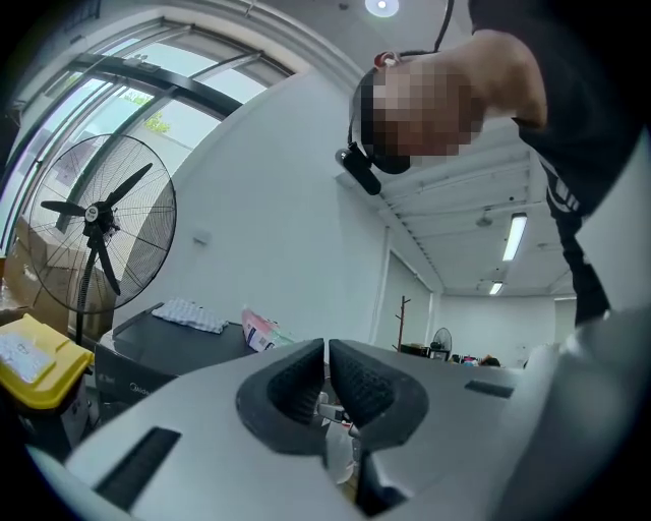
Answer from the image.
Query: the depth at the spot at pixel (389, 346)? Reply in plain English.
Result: The spot at pixel (389, 346) has a depth from the camera of 251.5 centimeters.
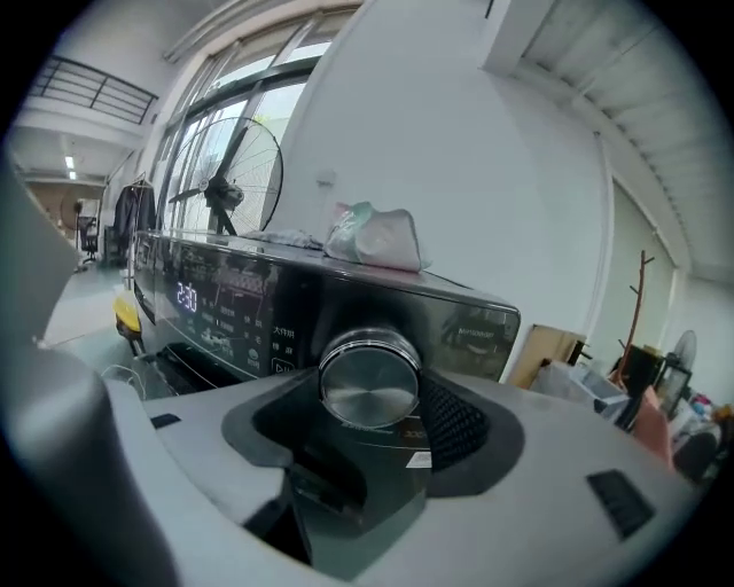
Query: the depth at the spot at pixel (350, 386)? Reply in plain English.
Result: The spot at pixel (350, 386) has a depth from the camera of 8.4 centimeters.
